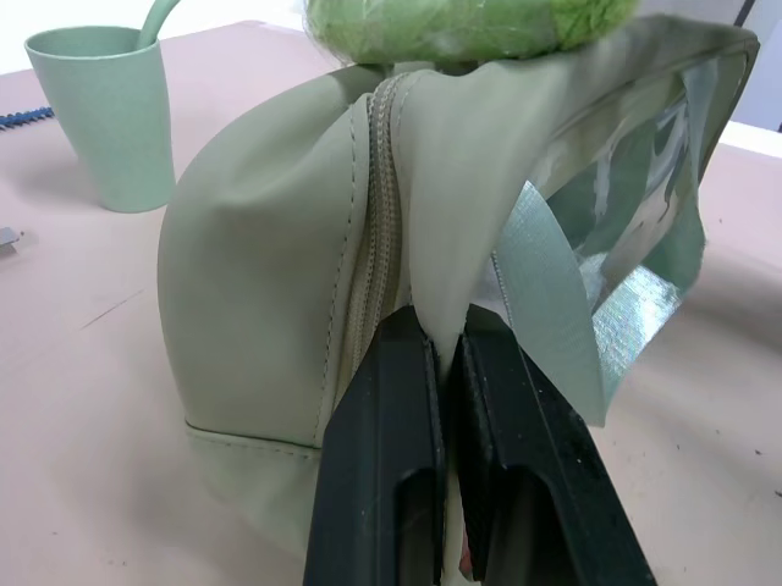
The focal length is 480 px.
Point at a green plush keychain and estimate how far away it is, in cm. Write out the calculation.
Location: (368, 31)
Endpoints: (310, 31), (607, 31)
Apparent size = 607 - 310 = 297 px
Physical size ≈ 7.1 cm
Depth = focal length * physical size / apparent size = 480 * 7.1 / 297 = 11.5 cm
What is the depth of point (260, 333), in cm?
11.2
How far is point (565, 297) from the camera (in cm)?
11.0
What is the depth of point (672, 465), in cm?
21.5
